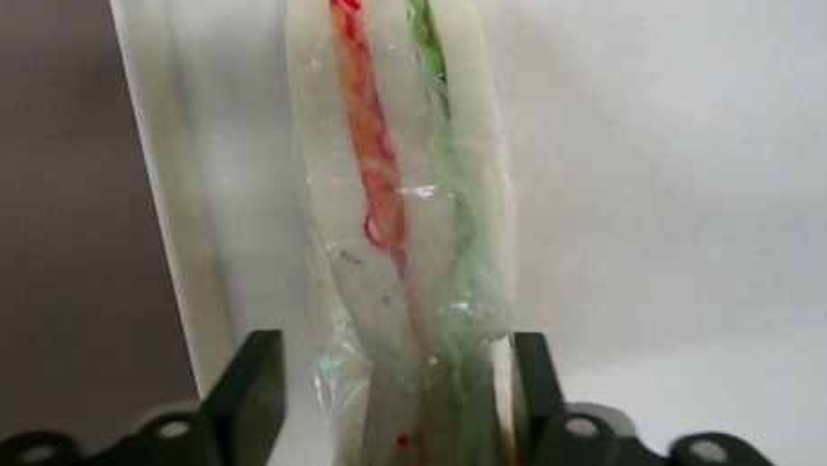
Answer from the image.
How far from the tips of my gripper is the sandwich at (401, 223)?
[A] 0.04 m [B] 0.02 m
A
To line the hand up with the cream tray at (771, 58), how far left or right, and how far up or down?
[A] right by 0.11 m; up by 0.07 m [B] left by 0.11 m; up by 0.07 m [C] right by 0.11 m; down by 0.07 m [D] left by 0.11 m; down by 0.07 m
A
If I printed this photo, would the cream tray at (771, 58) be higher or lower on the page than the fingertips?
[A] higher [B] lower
A
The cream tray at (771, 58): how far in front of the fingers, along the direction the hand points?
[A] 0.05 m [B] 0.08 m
A
